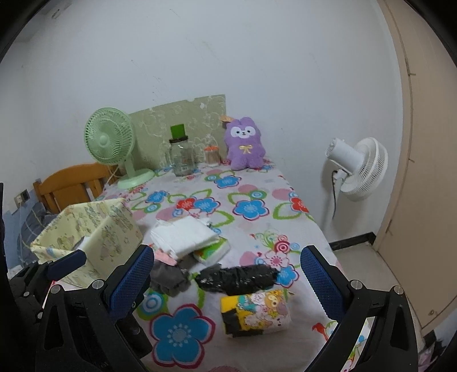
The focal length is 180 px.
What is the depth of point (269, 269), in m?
0.210
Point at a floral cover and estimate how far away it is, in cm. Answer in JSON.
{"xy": [257, 183], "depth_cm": 50.7}
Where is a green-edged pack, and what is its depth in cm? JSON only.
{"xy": [213, 252], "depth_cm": 25.9}
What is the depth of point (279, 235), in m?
0.304
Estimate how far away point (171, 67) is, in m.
0.563
